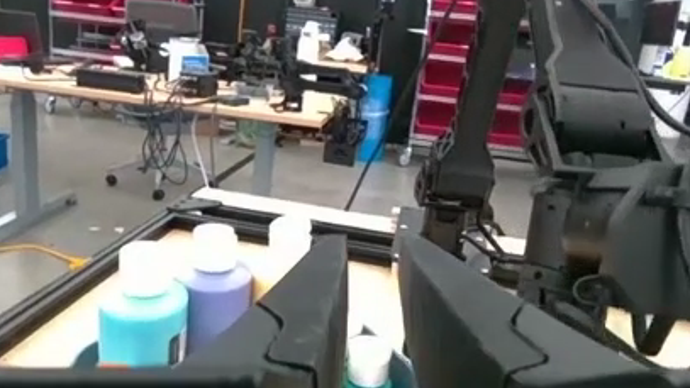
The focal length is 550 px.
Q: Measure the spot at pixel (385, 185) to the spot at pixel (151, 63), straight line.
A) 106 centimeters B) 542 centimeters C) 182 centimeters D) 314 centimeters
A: C
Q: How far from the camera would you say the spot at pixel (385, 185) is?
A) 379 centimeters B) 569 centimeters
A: A
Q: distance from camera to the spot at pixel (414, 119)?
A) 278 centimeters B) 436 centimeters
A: B
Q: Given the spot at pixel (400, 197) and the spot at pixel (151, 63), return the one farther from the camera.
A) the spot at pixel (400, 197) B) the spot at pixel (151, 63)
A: A
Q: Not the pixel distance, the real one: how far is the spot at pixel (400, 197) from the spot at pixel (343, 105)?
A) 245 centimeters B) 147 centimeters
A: B
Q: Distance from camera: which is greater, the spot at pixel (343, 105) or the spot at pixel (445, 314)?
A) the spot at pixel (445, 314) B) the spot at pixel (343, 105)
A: B
